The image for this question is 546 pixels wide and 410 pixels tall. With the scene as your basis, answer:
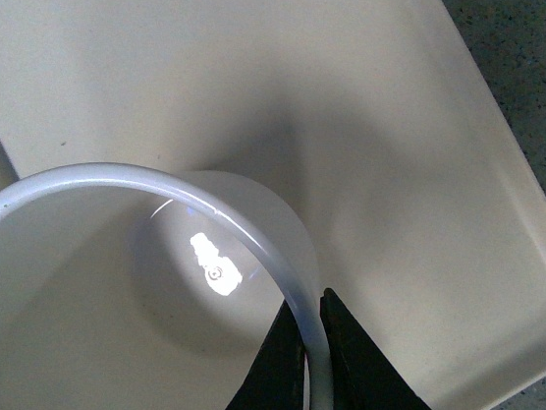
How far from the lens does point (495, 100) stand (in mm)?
176

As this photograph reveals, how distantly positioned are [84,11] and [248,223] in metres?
0.148

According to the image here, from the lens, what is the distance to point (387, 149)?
175mm

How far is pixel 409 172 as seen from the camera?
175 mm

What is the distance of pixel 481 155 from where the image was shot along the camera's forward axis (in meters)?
0.177

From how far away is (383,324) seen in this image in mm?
169

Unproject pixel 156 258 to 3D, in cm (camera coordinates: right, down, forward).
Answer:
(-5.0, 2.3, 16.7)

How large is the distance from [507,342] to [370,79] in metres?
0.134

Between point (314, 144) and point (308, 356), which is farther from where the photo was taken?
point (314, 144)

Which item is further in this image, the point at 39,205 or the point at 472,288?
the point at 472,288

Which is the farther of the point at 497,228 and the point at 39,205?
the point at 497,228

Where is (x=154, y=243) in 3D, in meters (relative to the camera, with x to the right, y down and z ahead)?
(-0.050, 0.016, 0.167)

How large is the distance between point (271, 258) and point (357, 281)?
0.341 ft

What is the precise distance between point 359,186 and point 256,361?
0.115 meters

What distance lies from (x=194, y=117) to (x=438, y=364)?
15.2cm

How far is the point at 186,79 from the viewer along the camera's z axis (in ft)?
0.559

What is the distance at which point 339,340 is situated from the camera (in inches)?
3.03

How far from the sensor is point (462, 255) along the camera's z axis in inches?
6.85

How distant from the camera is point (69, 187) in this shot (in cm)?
7.6

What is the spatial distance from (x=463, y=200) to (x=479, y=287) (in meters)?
0.040

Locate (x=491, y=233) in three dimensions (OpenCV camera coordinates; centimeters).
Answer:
(10.0, 1.3, 17.5)
